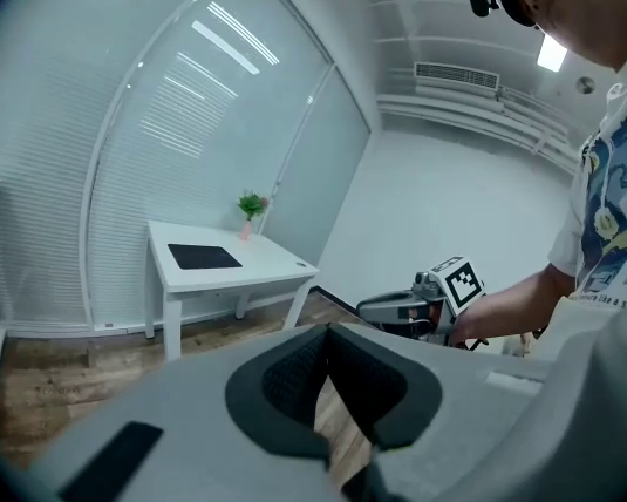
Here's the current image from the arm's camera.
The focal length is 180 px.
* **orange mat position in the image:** No orange mat in this image
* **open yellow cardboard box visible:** N
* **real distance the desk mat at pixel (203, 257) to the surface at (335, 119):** 1.71 metres
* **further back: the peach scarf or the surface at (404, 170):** No peach scarf in this image
